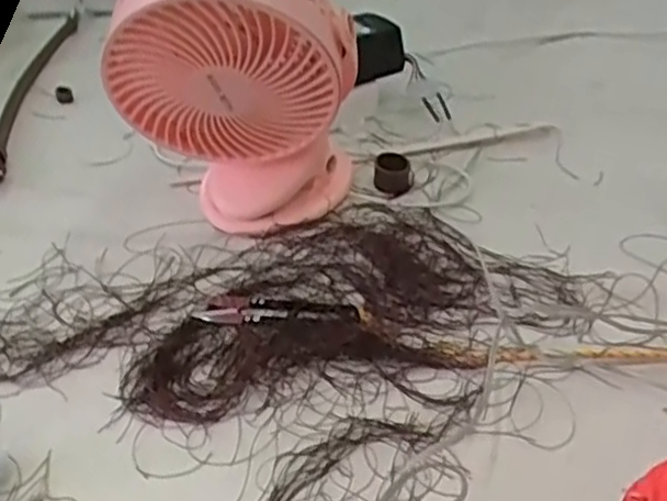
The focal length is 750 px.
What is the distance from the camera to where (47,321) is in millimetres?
443

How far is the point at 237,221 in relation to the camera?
0.508m

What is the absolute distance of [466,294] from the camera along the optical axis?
1.516ft

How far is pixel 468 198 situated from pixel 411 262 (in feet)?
0.268

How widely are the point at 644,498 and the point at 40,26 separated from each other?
2.161 feet

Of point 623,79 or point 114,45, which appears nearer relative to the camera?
point 114,45

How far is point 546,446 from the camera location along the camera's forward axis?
38.5 centimetres

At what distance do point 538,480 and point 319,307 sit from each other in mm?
156

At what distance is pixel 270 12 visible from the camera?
1.248 feet

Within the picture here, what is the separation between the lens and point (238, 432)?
1.261 feet

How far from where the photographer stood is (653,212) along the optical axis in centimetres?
50.9

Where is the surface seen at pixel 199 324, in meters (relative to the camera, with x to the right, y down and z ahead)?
(-0.080, 0.044, 0.444)

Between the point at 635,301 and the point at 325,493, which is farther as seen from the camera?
the point at 635,301

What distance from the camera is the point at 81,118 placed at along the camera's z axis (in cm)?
61.2

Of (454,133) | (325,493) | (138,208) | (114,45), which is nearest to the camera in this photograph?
(325,493)

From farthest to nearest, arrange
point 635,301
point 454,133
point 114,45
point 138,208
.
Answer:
point 454,133 → point 138,208 → point 635,301 → point 114,45

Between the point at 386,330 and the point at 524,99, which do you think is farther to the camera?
the point at 524,99

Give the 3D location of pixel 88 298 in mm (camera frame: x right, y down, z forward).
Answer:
(-153, 30, 462)

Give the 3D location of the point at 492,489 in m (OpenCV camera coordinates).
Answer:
(0.076, 0.115, 0.366)

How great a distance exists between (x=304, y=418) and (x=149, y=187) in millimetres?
235

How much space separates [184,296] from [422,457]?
0.179 meters

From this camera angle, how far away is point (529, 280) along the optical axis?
0.469m

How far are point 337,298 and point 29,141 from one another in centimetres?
30.1
